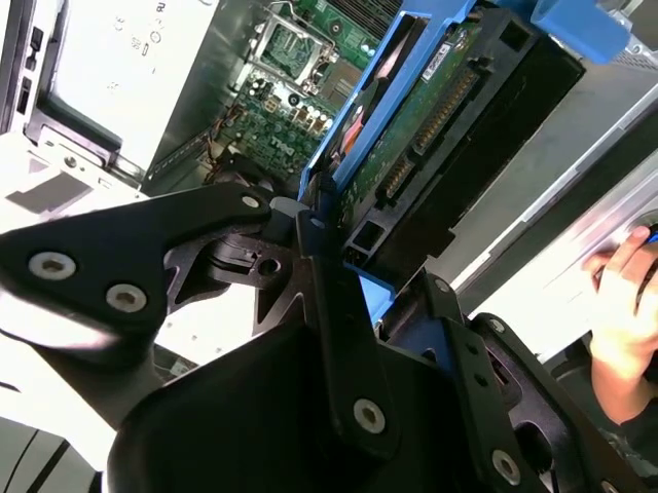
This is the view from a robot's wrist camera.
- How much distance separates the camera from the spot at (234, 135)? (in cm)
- It's roughly 41.6 centimeters from the lens.
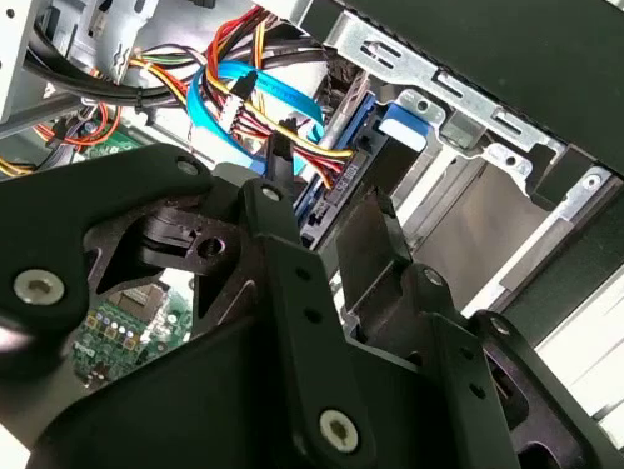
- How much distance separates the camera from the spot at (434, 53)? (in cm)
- It's roughly 14.6 centimeters from the lens.
